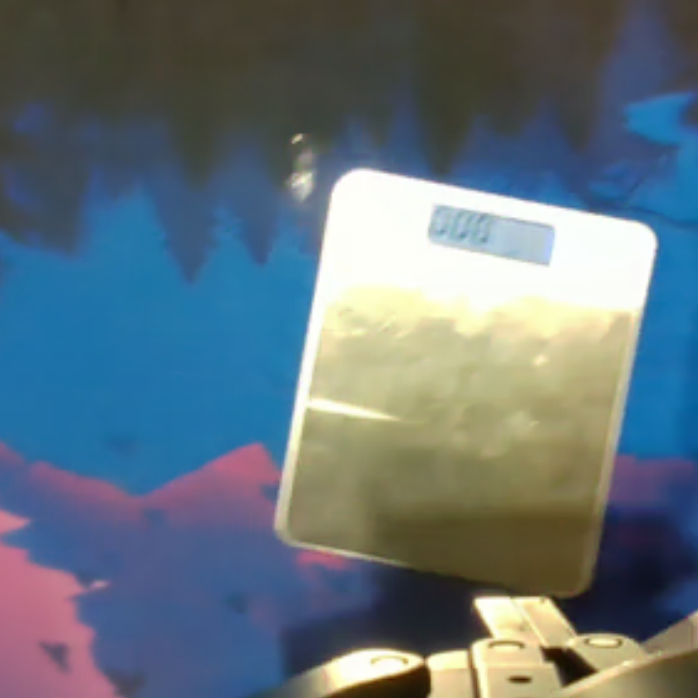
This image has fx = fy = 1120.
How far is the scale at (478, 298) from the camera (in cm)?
37.2
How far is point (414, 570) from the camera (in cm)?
38.1
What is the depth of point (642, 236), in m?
0.367
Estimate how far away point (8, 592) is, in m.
0.384
